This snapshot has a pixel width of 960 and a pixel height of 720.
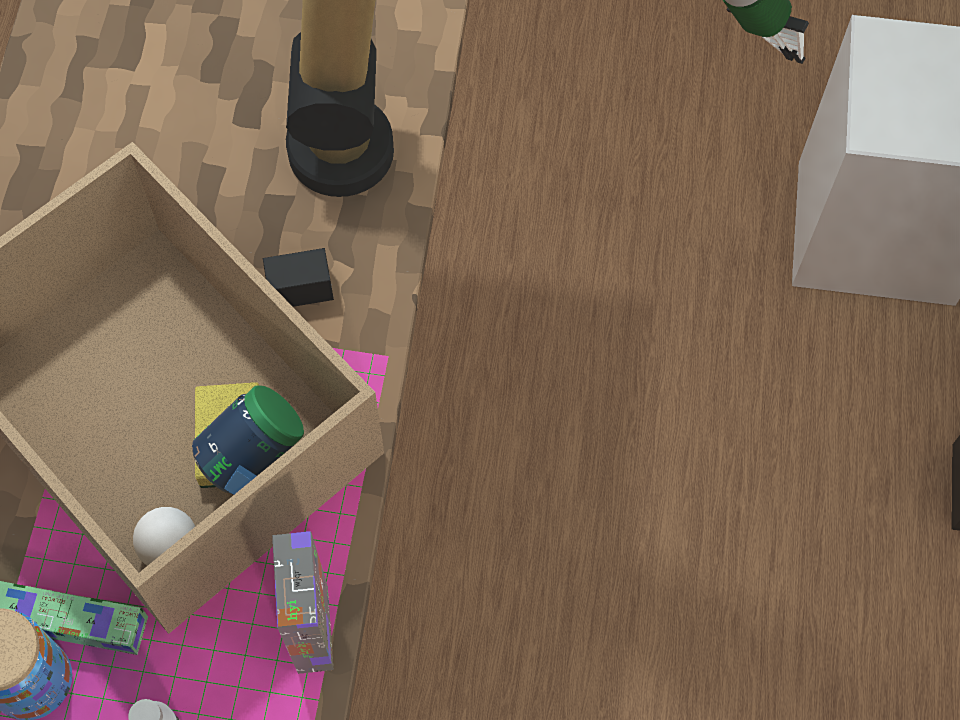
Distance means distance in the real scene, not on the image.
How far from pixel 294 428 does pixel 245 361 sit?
179mm

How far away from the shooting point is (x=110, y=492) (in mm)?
1690

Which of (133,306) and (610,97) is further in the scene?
(610,97)

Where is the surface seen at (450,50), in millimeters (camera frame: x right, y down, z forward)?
(-37, -386, 1936)

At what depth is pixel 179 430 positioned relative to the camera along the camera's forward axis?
5.643 ft

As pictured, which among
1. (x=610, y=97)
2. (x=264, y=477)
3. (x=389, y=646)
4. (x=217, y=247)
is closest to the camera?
(x=264, y=477)

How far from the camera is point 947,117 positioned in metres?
2.380

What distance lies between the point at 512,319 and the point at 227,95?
3.084ft

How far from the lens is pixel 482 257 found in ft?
9.138

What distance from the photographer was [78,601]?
160.4cm

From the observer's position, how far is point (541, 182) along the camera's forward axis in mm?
2850

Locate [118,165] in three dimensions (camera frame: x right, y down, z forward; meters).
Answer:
(-0.389, -0.209, 1.672)

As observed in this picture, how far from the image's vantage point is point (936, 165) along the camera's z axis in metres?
2.355

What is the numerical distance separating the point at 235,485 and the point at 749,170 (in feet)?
5.140

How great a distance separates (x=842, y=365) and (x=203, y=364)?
1.336 meters

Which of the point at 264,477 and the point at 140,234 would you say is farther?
the point at 140,234

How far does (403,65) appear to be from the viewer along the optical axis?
192.6 cm
